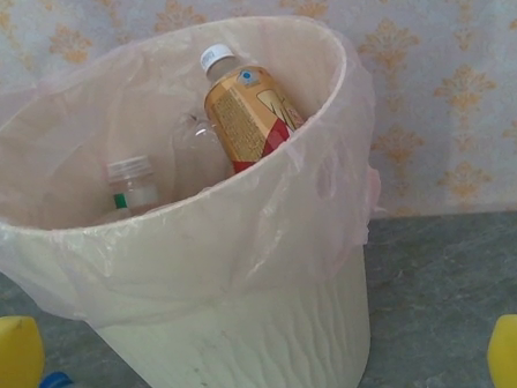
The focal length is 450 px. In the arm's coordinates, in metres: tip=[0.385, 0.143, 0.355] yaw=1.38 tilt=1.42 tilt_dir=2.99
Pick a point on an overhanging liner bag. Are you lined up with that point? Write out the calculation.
Overhanging liner bag: pixel (341, 204)
Where the gripper would land if lowered straight down: below the image
Gap right in the image ≈ 0.021 m
Gap up in the image ≈ 0.134 m
Image right, in the arm's axes = (cos(yaw), sin(yaw)) = (cos(1.38), sin(1.38)) = (0.190, 0.982)
Image up, in the arm's axes = (-sin(yaw), cos(yaw)) = (-0.982, 0.190)
Move = gap right × image right + gap up × image up = 0.021 × (0.190, 0.982) + 0.134 × (-0.982, 0.190) = (-0.128, 0.046) m
New position = tip + move = (0.385, 0.143) + (-0.128, 0.046) = (0.257, 0.189) m
Distance to move = √((-0.128)² + 0.046²) = 0.136 m
Lined up (within 0.02 m)? 0.136 ≥ 0.02, so no
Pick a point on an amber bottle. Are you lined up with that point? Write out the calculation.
Amber bottle: pixel (247, 113)
Where the gripper would land if lowered straight down: below the image
Gap right in the image ≈ -0.036 m
Gap up in the image ≈ 0.261 m
Image right, in the arm's axes = (cos(yaw), sin(yaw)) = (cos(1.38), sin(1.38)) = (0.190, 0.982)
Image up, in the arm's axes = (-sin(yaw), cos(yaw)) = (-0.982, 0.190)
Move = gap right × image right + gap up × image up = -0.036 × (0.190, 0.982) + 0.261 × (-0.982, 0.190) = (-0.263, 0.014) m
New position = tip + move = (0.385, 0.143) + (-0.263, 0.014) = (0.122, 0.157) m
Distance to move = √((-0.263)² + 0.014²) = 0.263 m
Lined up (within 0.02 m)? 0.263 ≥ 0.02, so no
